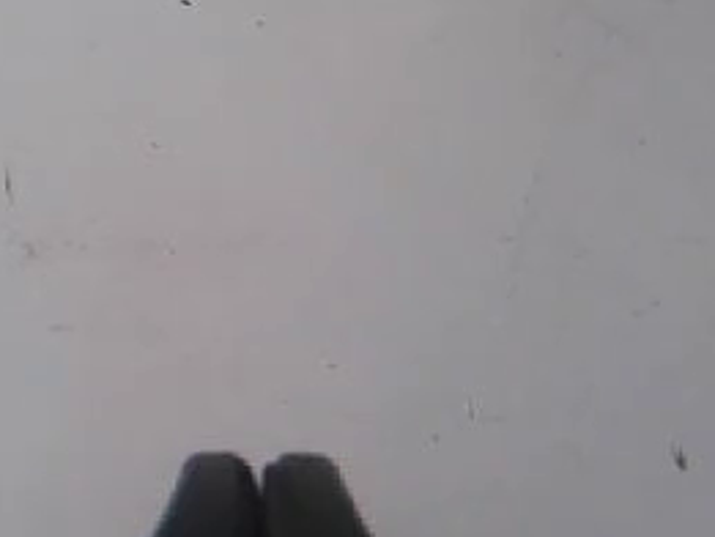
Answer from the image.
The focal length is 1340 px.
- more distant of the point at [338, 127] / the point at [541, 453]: point at [338, 127]
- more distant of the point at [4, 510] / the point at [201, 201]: point at [201, 201]
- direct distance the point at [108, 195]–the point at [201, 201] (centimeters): 2.1
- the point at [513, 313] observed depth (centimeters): 30.2
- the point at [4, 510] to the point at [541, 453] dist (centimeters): 10.9
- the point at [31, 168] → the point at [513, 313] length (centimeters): 11.1
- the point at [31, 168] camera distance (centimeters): 29.2
